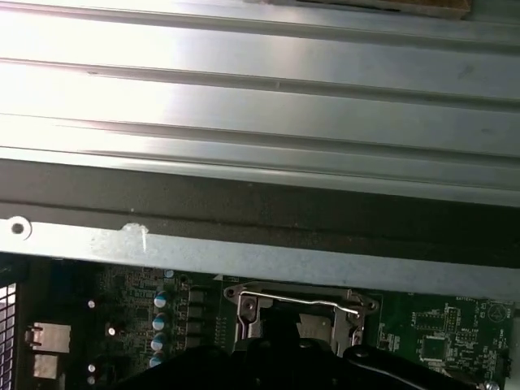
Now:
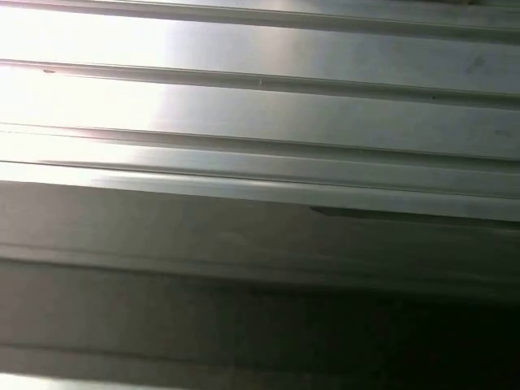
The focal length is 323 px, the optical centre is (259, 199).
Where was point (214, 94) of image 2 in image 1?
[231, 96]
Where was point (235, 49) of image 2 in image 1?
[251, 55]
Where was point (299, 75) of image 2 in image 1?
[309, 79]
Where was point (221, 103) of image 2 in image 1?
[237, 104]
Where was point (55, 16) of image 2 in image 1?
[87, 22]
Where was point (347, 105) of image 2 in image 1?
[352, 107]
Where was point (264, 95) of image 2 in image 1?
[277, 97]
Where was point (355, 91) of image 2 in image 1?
[359, 95]
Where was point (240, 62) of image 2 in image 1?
[256, 66]
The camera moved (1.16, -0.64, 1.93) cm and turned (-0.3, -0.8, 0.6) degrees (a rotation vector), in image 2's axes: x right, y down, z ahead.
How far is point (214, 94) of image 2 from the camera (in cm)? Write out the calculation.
Same point in image 1: (231, 96)
Lens distortion: small
Without the rotation = (231, 96) rotated by (0.3, 0.8, -0.6) degrees = (234, 95)
Disparity in x = 234 - 214 = 20 px
Pixels from centre = 234 - 259 = -25 px
Depth = (focal length · move right - pixels from centre · move ahead) / disparity = (323 · 1.16 - (-25) · 1.93) / 20 = (374.68 - (-48.25)) / 20 = 422.93 / 20 = 21.1 cm
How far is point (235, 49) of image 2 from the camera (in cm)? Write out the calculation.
Same point in image 1: (251, 55)
Lens distortion: small
Without the rotation = (251, 55) rotated by (0.3, 0.8, -0.6) degrees = (254, 53)
Disparity in x = 254 - 235 = 19 px
Pixels from centre = 254 - 259 = -5 px
Depth = (focal length · move right - pixels from centre · move ahead) / disparity = (323 · 1.16 - (-5) · 1.93) / 19 = (374.68 - (-9.65)) / 19 = 384.33 / 19 = 20.2 cm
